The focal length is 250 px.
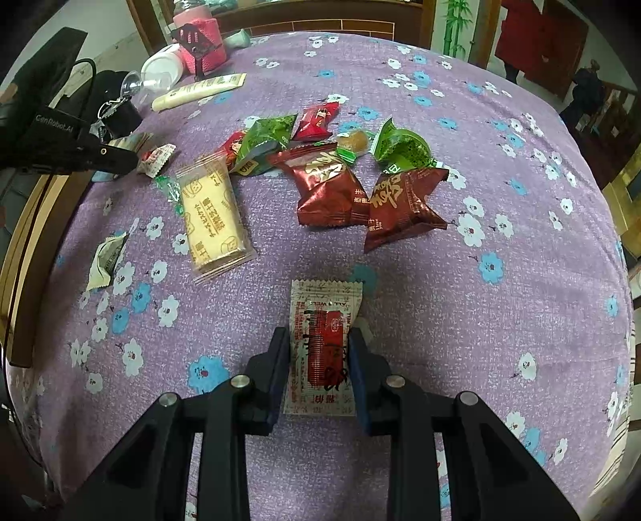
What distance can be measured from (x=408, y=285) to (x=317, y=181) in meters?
0.079

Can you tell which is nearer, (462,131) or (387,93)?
(462,131)

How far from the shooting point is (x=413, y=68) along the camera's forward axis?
0.237 meters

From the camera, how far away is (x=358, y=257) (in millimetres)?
143

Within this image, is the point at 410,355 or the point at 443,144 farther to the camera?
the point at 443,144

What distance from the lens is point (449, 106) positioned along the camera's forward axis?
0.677 ft

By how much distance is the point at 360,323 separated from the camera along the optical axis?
0.126 metres

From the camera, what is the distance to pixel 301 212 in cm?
13.5

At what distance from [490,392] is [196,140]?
0.316m

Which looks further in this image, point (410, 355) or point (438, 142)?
point (438, 142)

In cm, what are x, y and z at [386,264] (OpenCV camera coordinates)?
(4.0, -0.4, 14.0)

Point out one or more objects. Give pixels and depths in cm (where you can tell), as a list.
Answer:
- red label (322, 341): 11.2 cm
- small pale wrapper (104, 261)
- clear-wrapped yellow biscuit pack (214, 216)
- round counter (500, 168): 16.6 cm

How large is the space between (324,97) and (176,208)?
0.185 m

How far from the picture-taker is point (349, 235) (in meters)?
0.149

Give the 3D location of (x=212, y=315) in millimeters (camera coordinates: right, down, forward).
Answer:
(-62, 27, 135)

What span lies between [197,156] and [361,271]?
0.590 feet

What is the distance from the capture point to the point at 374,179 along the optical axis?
166mm

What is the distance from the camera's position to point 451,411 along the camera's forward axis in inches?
2.48
